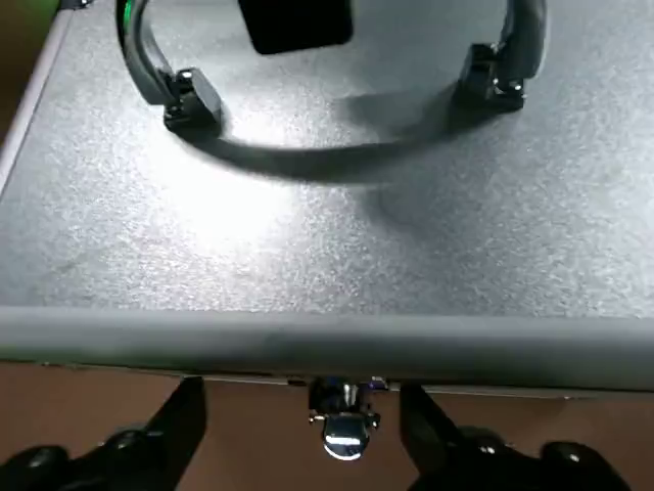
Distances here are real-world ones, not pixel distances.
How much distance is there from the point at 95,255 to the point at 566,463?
0.134m

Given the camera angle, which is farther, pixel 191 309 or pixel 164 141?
pixel 164 141

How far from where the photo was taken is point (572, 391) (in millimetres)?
97

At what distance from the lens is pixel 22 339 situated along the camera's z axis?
11.2cm

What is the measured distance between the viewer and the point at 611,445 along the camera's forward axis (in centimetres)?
20.7

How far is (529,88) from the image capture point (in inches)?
4.47

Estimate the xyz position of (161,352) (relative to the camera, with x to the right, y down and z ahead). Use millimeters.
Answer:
(-44, 28, 105)

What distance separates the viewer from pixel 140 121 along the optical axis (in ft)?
0.427

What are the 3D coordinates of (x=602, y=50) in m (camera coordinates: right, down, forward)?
(0.080, -0.057, 0.114)

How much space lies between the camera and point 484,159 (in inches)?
4.25

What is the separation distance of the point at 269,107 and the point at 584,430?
229mm

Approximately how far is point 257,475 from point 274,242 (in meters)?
0.185

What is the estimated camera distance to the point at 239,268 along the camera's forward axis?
0.351 feet

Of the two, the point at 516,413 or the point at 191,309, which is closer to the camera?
the point at 191,309

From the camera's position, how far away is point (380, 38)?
0.128m

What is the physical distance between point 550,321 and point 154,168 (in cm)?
11.8

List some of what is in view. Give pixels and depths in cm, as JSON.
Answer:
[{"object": "small chrome latch", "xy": [345, 429], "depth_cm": 14.1}]

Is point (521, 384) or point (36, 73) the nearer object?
point (521, 384)
